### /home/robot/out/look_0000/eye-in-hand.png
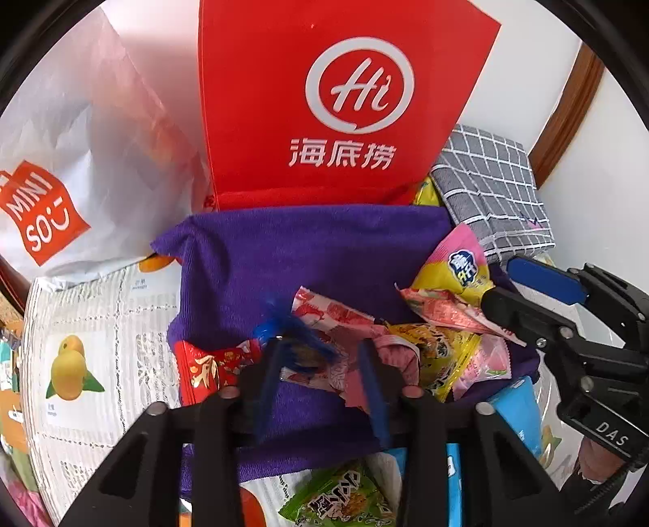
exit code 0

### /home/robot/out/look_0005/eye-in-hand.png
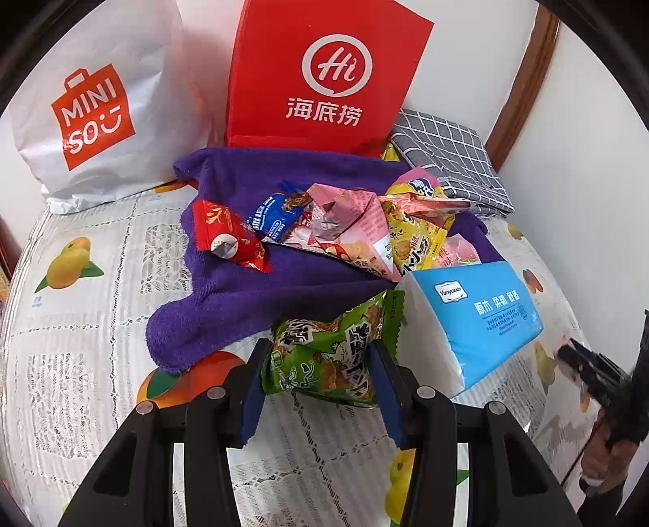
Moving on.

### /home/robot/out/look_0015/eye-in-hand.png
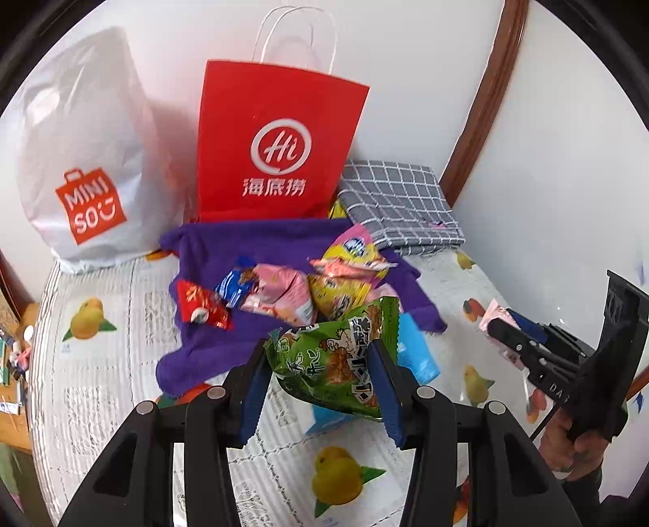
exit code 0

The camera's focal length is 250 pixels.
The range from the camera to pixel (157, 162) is 9 inches.
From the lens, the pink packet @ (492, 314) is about 8 inches away.
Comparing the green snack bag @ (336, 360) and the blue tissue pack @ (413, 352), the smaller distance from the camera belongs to the green snack bag.
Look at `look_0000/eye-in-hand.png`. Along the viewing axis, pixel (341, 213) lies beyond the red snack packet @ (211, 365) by 4 inches.
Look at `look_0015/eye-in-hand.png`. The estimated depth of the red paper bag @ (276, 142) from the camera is 12 inches.
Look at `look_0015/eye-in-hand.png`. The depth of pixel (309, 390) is 4 inches.
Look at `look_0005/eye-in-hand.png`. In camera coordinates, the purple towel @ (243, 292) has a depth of 6 inches.
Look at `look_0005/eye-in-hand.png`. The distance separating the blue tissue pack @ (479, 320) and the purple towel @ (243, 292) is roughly 6 inches.
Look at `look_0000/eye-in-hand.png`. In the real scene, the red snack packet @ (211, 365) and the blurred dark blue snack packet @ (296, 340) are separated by 2 inches, point to point.
